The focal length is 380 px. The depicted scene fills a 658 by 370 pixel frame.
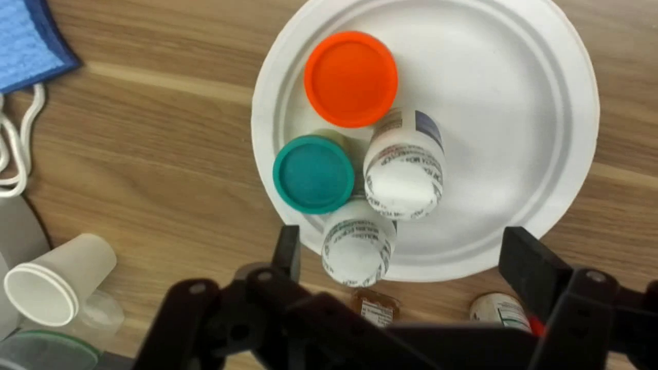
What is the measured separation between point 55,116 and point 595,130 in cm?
39.5

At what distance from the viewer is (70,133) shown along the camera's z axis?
12.42 inches

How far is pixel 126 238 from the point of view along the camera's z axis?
13.98 inches

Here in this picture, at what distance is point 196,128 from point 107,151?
8.8 centimetres

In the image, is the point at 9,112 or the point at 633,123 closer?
the point at 633,123

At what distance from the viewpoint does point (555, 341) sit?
80mm

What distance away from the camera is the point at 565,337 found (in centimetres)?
8.2

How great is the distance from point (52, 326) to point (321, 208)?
0.281m

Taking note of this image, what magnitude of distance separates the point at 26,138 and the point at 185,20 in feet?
0.606

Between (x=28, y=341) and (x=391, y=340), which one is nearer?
(x=391, y=340)

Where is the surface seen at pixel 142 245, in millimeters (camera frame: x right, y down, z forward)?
(-177, 54, 355)

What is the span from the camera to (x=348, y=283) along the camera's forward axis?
22.6 centimetres

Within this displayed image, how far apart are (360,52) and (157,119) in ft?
0.599

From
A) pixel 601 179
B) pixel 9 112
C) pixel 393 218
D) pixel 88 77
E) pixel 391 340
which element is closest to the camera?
pixel 391 340

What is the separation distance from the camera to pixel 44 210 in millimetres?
358

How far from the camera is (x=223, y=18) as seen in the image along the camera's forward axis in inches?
9.96

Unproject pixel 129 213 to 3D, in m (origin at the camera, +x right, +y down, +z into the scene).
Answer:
(-0.182, 0.023, 0.341)

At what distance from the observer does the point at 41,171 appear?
0.338 m

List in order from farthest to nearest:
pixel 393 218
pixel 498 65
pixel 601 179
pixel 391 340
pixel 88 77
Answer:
1. pixel 88 77
2. pixel 601 179
3. pixel 498 65
4. pixel 393 218
5. pixel 391 340

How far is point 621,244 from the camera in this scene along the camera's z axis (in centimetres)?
27.4

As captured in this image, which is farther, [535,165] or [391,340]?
[535,165]

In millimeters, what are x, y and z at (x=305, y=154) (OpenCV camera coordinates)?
(-16, -20, 228)

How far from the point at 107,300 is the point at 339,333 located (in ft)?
1.280
